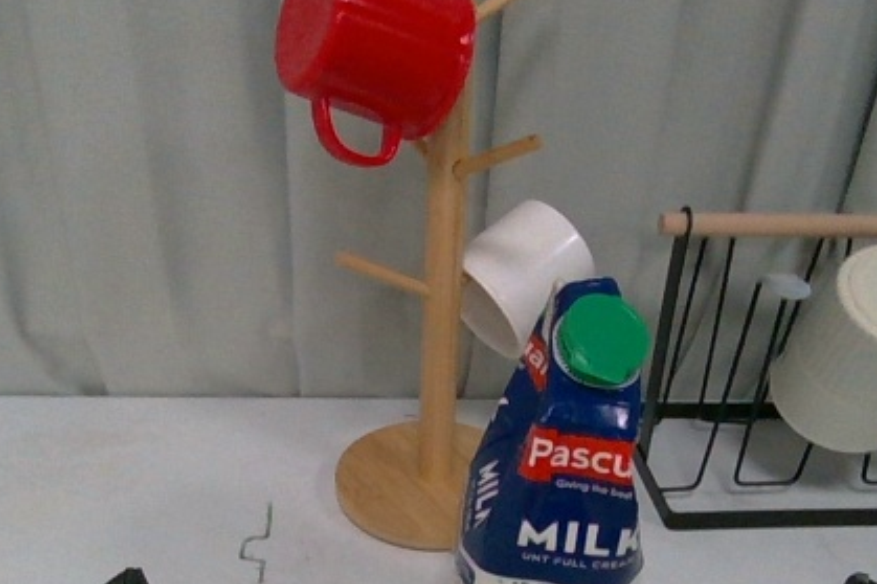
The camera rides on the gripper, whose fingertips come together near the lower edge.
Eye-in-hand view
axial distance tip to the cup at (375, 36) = 31 centimeters
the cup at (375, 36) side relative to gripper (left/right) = Left
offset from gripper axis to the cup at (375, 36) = 2 centimeters left, 3 centimeters up
